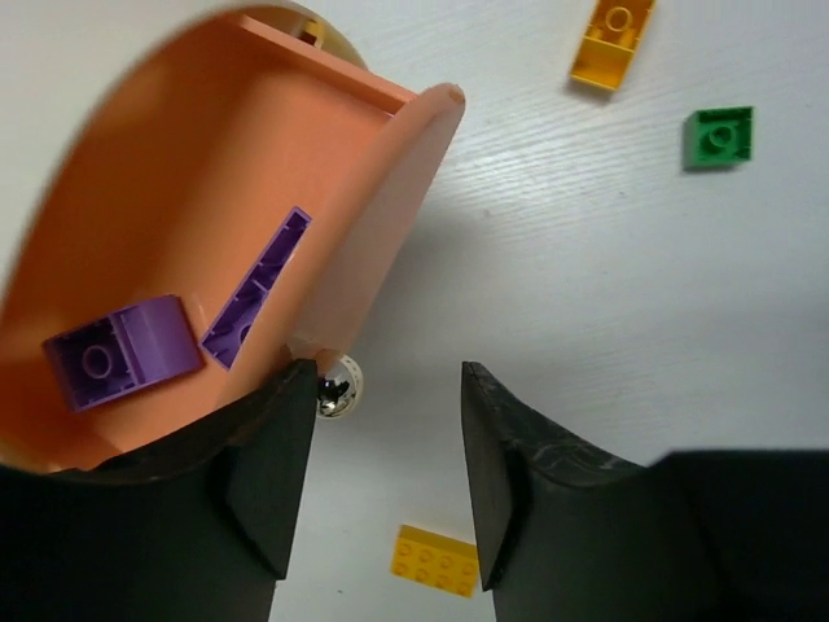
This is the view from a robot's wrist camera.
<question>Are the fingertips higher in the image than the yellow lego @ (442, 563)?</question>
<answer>Yes.</answer>
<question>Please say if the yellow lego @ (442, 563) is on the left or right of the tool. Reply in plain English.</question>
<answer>The yellow lego @ (442, 563) is positioned to the gripper's right.</answer>
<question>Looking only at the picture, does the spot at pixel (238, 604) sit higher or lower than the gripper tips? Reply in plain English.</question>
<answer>The spot at pixel (238, 604) is lower in the picture.</answer>
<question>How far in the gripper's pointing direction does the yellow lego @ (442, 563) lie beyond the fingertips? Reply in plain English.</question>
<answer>The approach-axis offset between the TCP and the yellow lego @ (442, 563) is 1.4 cm.</answer>
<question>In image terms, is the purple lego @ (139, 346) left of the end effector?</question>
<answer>yes</answer>
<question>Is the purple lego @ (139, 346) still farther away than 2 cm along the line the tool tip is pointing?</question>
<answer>yes</answer>
